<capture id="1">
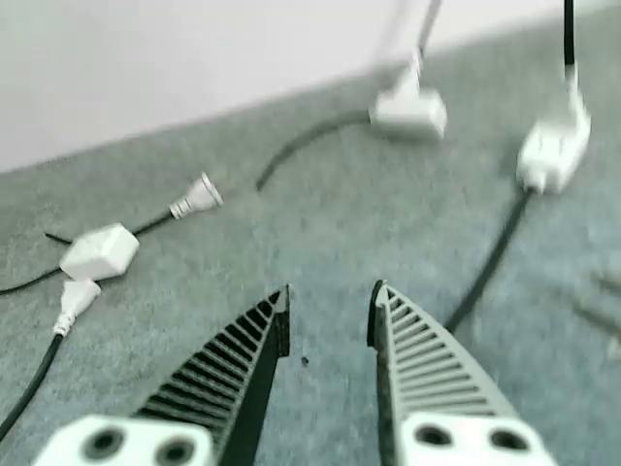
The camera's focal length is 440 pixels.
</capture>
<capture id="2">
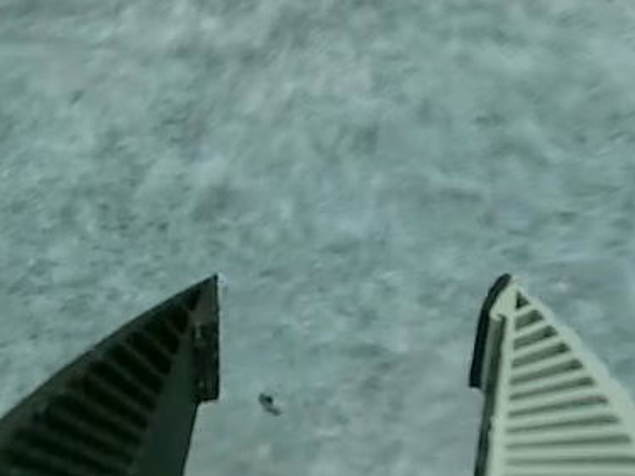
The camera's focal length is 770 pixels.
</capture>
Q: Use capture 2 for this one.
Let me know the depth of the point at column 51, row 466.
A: The camera is 8.8 centimetres from the point at column 51, row 466.
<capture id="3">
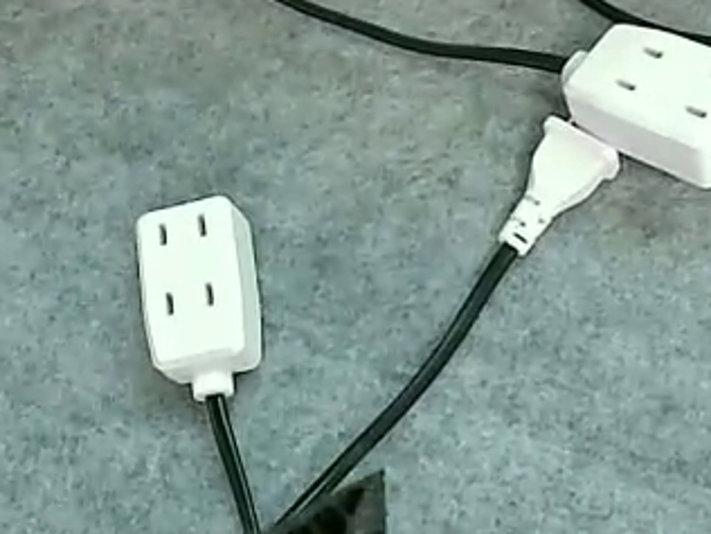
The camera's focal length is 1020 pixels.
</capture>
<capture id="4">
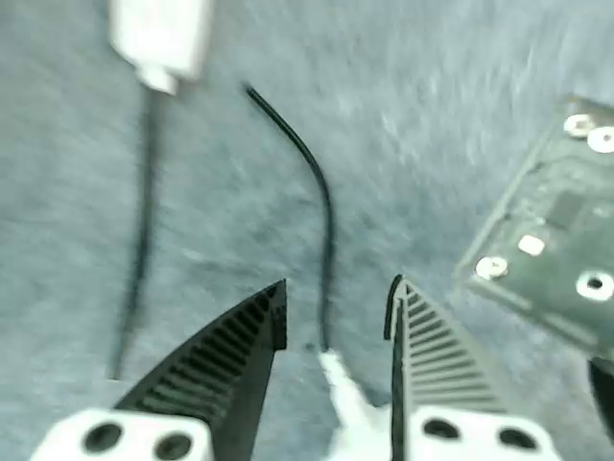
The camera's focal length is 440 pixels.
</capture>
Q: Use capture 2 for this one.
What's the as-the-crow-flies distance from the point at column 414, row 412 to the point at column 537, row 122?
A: 5.8 centimetres or so.
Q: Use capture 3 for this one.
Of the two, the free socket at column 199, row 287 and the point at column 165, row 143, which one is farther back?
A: Looks like the point at column 165, row 143.
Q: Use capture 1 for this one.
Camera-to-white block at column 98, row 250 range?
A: It's roughly 29.2 centimetres from the lens.
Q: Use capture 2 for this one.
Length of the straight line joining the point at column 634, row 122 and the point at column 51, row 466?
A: About 11.5 centimetres.
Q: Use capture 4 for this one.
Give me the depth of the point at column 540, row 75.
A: Estimated at 17.3 centimetres.
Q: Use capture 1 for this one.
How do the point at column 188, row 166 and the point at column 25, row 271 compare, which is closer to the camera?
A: The point at column 25, row 271 is in front.
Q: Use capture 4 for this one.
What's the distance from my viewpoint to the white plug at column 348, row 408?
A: Estimated at 20.1 centimetres.
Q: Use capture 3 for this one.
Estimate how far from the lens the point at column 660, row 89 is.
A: About 26.0 centimetres.
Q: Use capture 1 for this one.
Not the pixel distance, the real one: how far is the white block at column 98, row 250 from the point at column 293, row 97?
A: That's roughly 24.7 centimetres.
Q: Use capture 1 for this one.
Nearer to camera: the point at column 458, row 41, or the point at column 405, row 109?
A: Closer: the point at column 405, row 109
